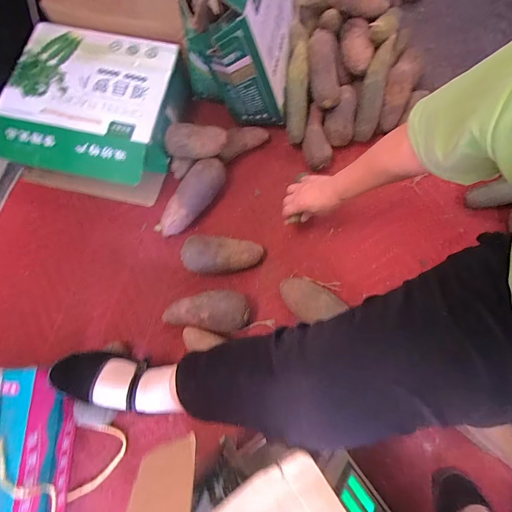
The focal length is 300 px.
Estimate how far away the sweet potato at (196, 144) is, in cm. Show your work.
Opposite edges: (164, 139), (225, 145)
Real size ≈ 13.6 cm
Size in the image = √((225 - 164)² + (145 - 139)²) = 61 px
Depth = focal length × real size / size in the image = 300 × 13.6 / 61 = 66.9 cm
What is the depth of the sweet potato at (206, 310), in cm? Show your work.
Opposite edges: (168, 306), (248, 322)
Real size ≈ 16.7 cm
Size in the image = √((248 - 168)² + (322 - 306)²) = 82 px
Depth = focal length × real size / size in the image = 300 × 16.7 / 82 = 61.1 cm
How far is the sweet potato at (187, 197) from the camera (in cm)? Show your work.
Opposite edges: (220, 160), (162, 235)
Real size ≈ 22.2 cm
Size in the image = √((220 - 162)² + (235 - 160)²) = 95 px
Depth = focal length × real size / size in the image = 300 × 22.2 / 95 = 70.1 cm
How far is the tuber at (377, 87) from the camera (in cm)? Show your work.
Opposite edges: (390, 36), (364, 142)
Real size ≈ 25.4 cm
Size in the image = √((390 - 364)² + (142 - 36)²) = 109 px
Depth = focal length × real size / size in the image = 300 × 25.4 / 109 = 69.9 cm
